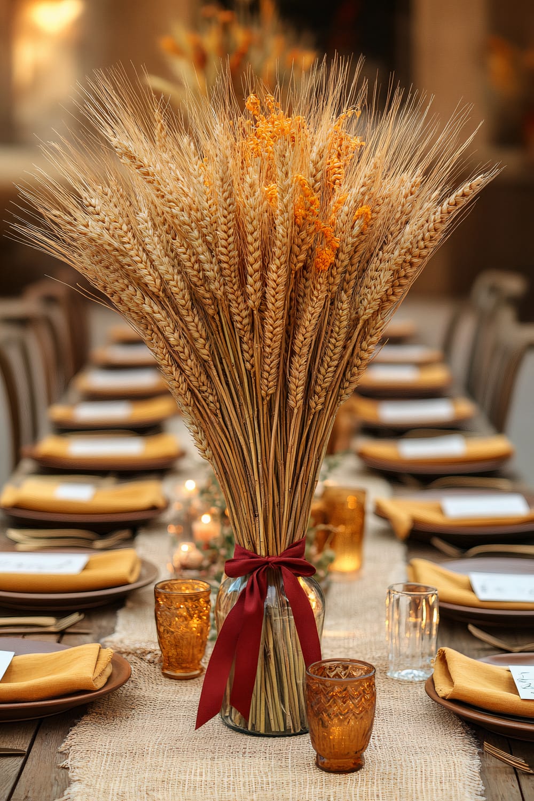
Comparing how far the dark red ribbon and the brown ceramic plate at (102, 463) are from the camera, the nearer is the dark red ribbon.
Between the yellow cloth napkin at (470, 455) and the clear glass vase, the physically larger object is the yellow cloth napkin.
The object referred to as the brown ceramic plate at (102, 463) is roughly 0.26 m long.
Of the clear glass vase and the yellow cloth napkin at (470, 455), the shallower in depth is the clear glass vase.
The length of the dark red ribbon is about 0.23 m.
